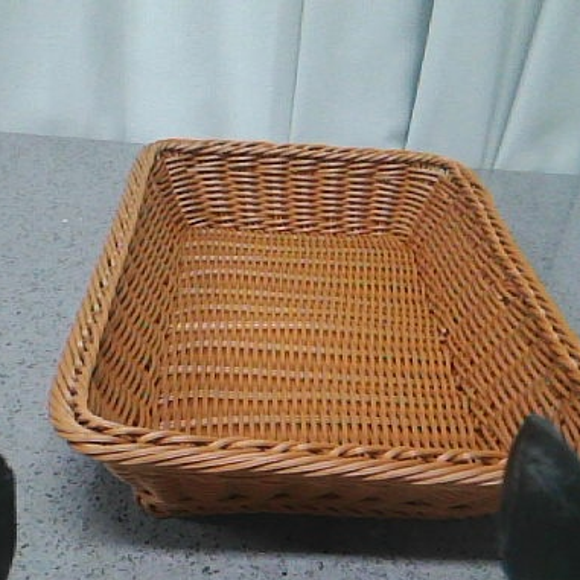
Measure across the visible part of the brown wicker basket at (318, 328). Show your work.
True span ≈ 24.0 cm
Opposite edges: (74, 327), (570, 330)
Span in the image = √((570 - 74)² + (330 - 327)²) = 496 px
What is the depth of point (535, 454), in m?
0.098
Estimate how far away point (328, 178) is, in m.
0.559
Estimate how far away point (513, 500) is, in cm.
10.1
